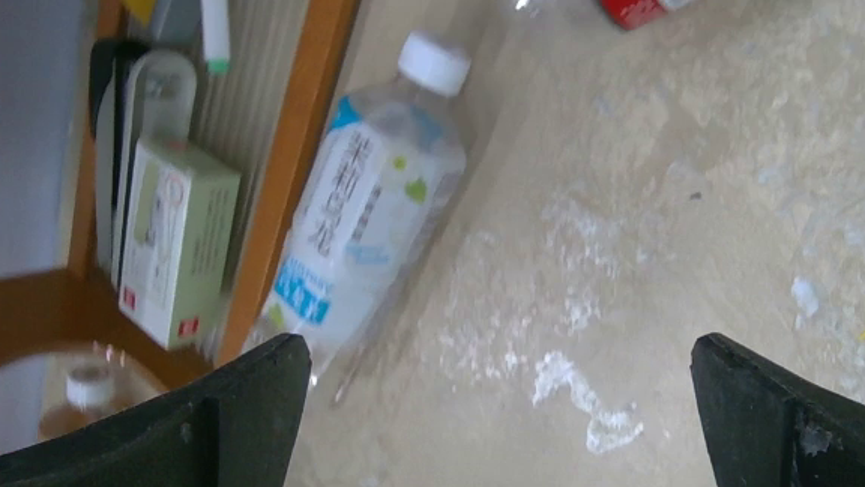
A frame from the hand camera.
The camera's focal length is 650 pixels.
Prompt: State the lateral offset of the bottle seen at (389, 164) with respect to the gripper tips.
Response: 4.8 centimetres to the left

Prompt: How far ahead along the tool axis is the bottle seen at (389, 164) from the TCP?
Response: 13.2 centimetres

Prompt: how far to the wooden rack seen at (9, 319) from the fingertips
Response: 41.1 centimetres

